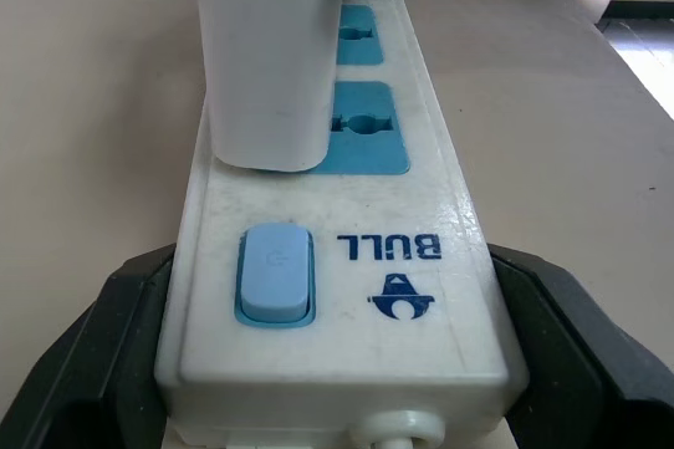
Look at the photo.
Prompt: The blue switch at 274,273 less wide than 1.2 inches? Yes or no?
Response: yes

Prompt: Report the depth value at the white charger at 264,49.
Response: It's 3.2 inches away.

